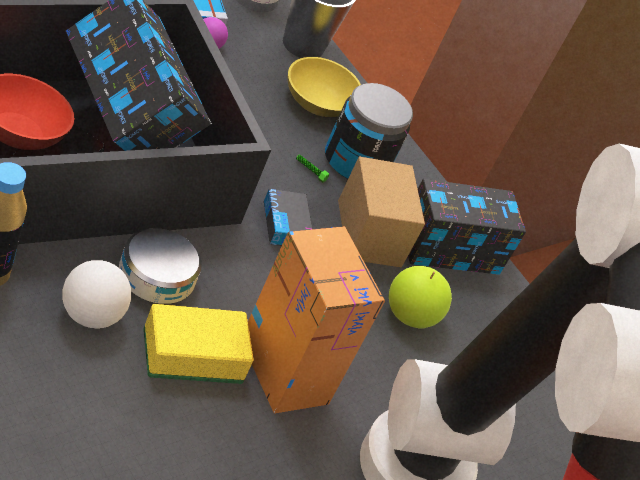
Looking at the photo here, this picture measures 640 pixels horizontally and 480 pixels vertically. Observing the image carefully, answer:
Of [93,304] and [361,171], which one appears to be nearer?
[93,304]

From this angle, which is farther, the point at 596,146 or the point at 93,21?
the point at 596,146

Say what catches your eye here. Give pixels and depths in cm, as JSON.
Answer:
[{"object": "sponge", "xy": [197, 344], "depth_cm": 141.0}]

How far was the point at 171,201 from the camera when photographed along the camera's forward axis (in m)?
1.526

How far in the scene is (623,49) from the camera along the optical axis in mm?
2679

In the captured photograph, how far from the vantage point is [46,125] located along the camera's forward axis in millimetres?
1588

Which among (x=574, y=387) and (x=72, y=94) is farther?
(x=72, y=94)

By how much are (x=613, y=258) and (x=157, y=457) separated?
1.782 feet

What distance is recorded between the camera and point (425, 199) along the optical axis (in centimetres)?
163.0

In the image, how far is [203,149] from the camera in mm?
1492

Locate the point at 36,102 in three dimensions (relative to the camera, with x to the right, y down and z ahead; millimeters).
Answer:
(-325, -158, 1596)

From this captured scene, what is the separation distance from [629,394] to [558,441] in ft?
2.082

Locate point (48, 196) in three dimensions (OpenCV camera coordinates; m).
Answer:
(-0.281, -0.045, 1.439)

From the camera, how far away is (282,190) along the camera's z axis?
167.0 cm

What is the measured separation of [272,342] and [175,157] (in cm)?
22.4

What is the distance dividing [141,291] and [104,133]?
251 millimetres

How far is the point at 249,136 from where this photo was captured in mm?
1543

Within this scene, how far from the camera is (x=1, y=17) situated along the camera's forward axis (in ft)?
5.120
